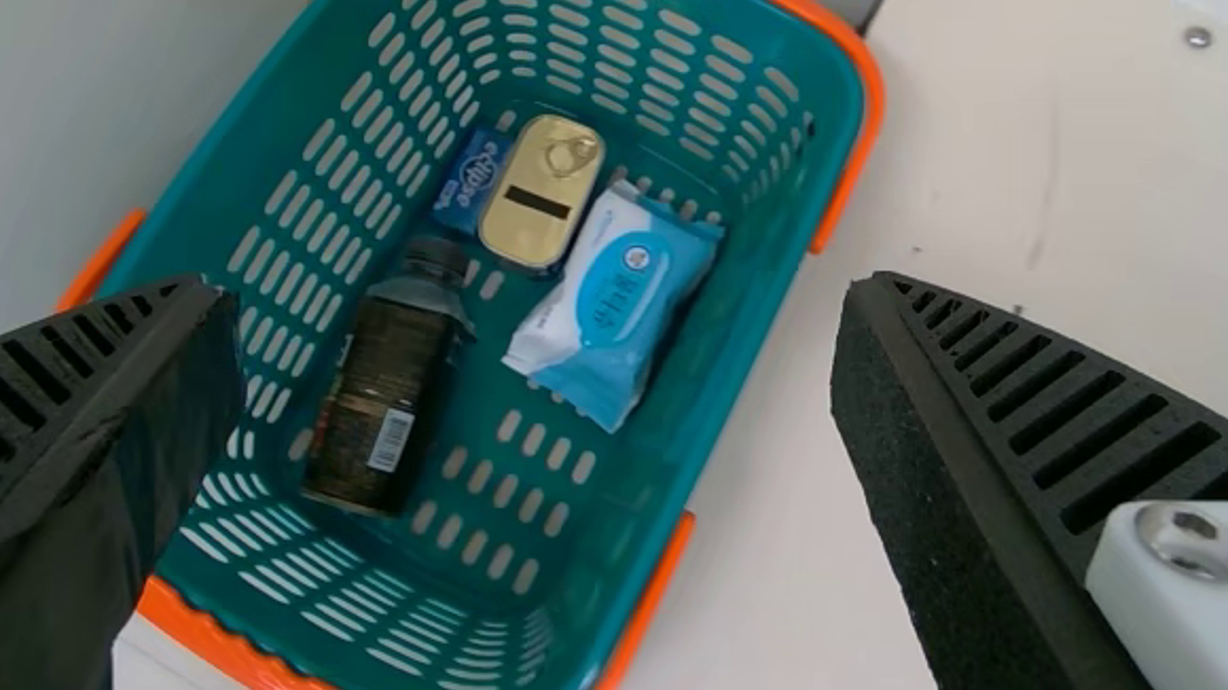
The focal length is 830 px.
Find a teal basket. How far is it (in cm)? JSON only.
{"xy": [737, 333], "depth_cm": 35.5}
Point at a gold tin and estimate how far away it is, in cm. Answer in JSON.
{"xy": [545, 193], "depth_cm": 53.1}
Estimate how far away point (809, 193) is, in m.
0.371
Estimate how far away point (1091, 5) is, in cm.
48.0
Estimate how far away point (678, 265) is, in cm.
51.4
